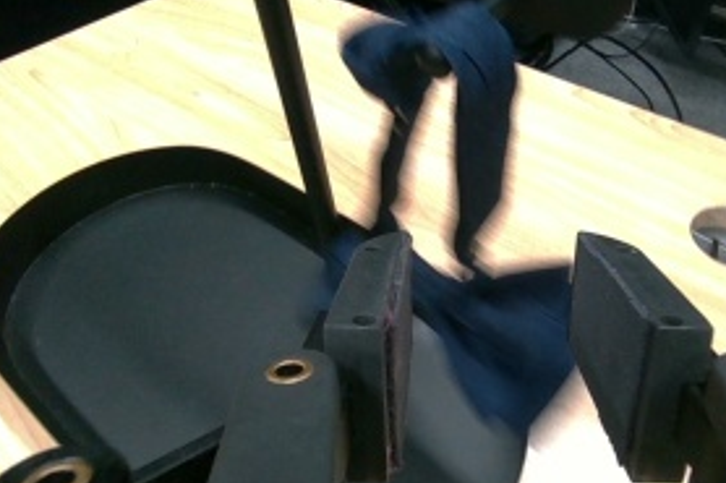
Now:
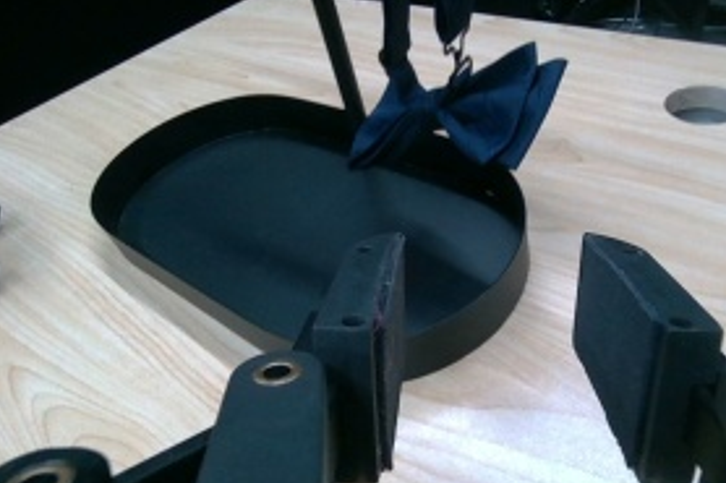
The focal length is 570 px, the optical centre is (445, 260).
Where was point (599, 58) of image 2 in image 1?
[618, 144]
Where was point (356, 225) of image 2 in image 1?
hidden
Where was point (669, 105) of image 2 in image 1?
[696, 226]
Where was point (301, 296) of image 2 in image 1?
hidden
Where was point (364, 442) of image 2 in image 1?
on the gripper
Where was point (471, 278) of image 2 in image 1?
[449, 474]
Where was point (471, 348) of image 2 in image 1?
out of view
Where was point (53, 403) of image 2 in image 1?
out of view
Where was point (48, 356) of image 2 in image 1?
out of view
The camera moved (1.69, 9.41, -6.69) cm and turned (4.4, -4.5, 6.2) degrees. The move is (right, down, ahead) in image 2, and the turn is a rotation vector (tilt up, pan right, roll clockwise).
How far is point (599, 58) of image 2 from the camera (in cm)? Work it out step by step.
Same point in image 1: (618, 144)
Lens distortion: small
With the camera's turn undone = (618, 144) rotated by (-4.4, 4.5, -6.2) degrees = (654, 166)
Shift in y = 166 - 58 = 108 px
Pixels from centre = 166 - 260 = -94 px
Depth = (focal length × move down - pixels from centre × move ahead) / shift = (570 × 9.41 - (-94) × (-6.69)) / 108 = (5363.7 - 628.86) / 108 = 4734.84 / 108 = 43.8 cm
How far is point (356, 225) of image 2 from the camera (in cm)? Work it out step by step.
Same point in image 1: hidden, so can't triangulate
Estimated depth ≈ 33.3 cm
